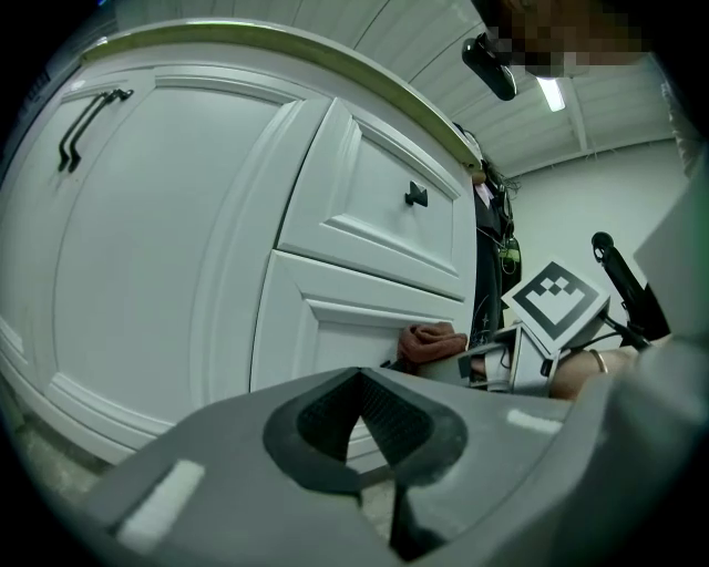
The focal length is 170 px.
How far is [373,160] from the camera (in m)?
0.182

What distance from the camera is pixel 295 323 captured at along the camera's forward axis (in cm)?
13.2

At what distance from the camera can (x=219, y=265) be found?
108mm

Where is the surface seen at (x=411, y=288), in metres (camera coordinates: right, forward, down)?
(0.068, 0.195, 0.005)

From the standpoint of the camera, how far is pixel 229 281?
0.364 ft

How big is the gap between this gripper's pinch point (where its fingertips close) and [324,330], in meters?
0.054

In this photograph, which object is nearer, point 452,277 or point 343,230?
point 343,230

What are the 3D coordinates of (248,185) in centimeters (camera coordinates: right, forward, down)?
(-9.1, 11.7, -8.5)

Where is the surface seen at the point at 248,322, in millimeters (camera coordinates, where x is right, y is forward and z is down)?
(-83, 116, 30)

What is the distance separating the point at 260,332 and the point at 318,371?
0.065 metres

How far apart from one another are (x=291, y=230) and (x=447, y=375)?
0.636 ft

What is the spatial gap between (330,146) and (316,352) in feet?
0.698

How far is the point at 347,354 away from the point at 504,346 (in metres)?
0.143

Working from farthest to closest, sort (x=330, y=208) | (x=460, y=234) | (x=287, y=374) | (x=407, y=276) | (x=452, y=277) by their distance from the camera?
(x=460, y=234) → (x=452, y=277) → (x=407, y=276) → (x=330, y=208) → (x=287, y=374)

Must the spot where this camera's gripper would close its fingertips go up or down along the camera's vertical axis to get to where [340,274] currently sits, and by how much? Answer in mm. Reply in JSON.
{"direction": "up", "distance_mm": 63}

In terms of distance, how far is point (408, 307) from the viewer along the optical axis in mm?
192

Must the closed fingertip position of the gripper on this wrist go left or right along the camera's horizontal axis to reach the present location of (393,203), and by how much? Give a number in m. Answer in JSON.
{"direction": "right", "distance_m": 0.041}

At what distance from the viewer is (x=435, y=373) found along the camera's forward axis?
0.146m

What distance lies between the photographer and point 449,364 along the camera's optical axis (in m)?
0.138

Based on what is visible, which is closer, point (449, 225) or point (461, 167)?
point (449, 225)

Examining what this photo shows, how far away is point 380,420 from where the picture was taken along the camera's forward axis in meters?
0.081

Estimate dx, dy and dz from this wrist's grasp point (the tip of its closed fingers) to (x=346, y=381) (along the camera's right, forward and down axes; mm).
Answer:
(-13, -19, 5)

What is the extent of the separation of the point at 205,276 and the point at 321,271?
0.312 feet

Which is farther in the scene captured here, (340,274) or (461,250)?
(461,250)

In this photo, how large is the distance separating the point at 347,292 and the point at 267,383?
106 mm

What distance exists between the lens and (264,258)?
0.124 metres

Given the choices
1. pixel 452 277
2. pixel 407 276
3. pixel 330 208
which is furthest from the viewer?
pixel 452 277
